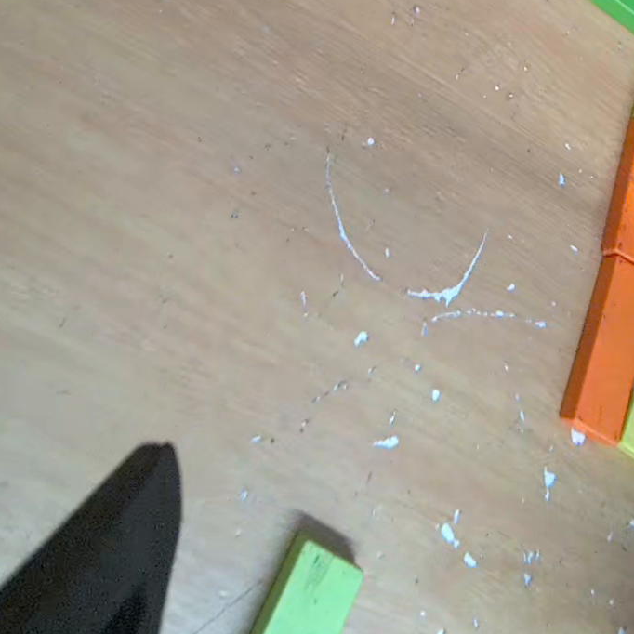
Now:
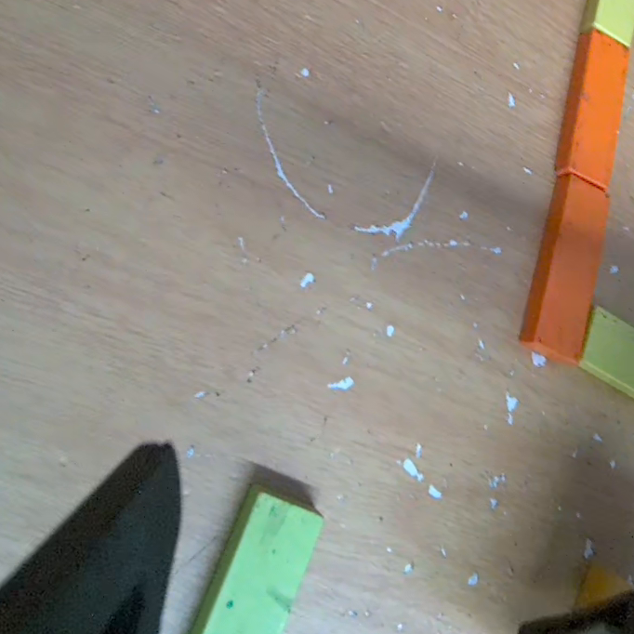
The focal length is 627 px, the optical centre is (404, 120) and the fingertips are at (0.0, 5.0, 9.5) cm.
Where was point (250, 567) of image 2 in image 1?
[292, 614]
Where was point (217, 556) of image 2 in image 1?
[262, 599]
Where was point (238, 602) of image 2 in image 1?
out of view
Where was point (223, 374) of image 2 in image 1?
[278, 421]
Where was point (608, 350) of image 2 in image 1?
out of view
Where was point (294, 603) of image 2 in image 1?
out of view
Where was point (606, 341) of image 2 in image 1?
out of view
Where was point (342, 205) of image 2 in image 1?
[397, 269]
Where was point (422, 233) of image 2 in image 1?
[470, 302]
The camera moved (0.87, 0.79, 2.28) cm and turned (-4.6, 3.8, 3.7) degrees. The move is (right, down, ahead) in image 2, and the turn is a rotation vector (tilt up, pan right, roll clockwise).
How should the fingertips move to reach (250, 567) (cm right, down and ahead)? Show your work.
In image 1: (292, 614)
Lens distortion: small
With the camera's turn undone = (292, 614) rotated by (4.6, -3.8, -3.7) degrees = (286, 549)
Shift in x = 286 − 250 = 36 px
Pixels from centre = 286 − 404 = -118 px
Depth = (focal length × move right − pixels from centre × move ahead) / shift = (627 × 0.87 − (-118) × 2.28) / 36 = (545.49 − (-269.04)) / 36 = 814.53 / 36 = 22.6 cm
Right of the camera ≈ -5.6 cm
Down from the camera ≈ 15.1 cm
Offset = (right, down, depth) − fingertips = (-5.6, 15.1, 22.6) − (0.0, 5.0, 9.5) = (-5.6, 10.1, 13.1) cm
Would closing now pinch that exact spot? no
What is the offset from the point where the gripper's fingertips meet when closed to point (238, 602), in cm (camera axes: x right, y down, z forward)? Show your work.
In image 1: out of view, so can't triangulate
Depth by eye ≈ 23.2 cm
Right of the camera ≈ -6.2 cm
Down from the camera ≈ 16.8 cm
Offset = (right, down, depth) − fingertips = (-6.2, 16.8, 23.2) − (0.0, 5.0, 9.5) = (-6.2, 11.8, 13.7) cm
Would closing now pinch that exact spot? no
